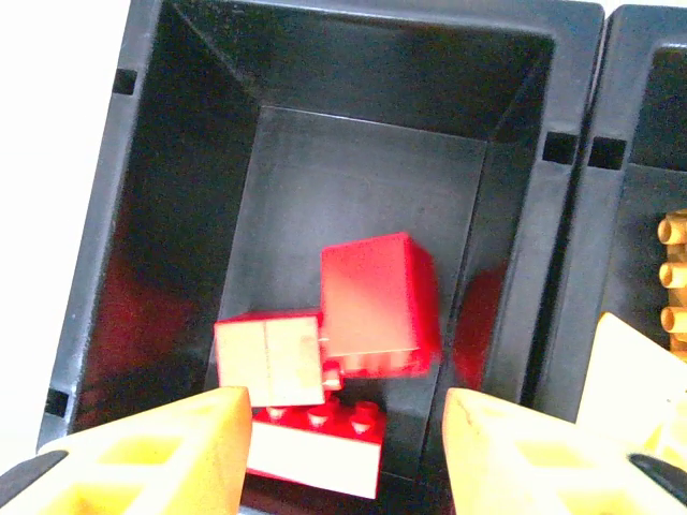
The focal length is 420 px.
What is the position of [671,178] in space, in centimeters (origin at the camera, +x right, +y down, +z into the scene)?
(12.6, -3.0, 15.9)

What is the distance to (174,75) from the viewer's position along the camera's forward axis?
12.4cm

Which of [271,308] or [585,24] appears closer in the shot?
[585,24]

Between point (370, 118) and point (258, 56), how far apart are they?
0.181ft

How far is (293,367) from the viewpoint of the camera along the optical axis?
0.491 feet

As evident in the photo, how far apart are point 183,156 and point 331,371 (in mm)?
88

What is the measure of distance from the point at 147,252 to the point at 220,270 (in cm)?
5.1

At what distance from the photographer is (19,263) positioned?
0.207 metres

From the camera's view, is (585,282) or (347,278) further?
(347,278)

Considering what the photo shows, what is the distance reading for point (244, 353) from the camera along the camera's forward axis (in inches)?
6.01

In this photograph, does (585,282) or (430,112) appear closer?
(585,282)

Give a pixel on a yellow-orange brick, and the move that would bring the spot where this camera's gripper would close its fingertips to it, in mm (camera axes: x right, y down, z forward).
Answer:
[673, 268], offset (115, -30, 53)

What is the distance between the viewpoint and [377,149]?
0.178 m

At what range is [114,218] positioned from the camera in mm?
114

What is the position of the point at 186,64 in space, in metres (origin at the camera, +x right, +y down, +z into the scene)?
(-0.048, -0.059, 0.128)

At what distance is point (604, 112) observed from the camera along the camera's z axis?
0.094 m

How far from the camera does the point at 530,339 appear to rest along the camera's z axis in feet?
0.312

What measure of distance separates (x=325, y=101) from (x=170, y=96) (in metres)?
0.064
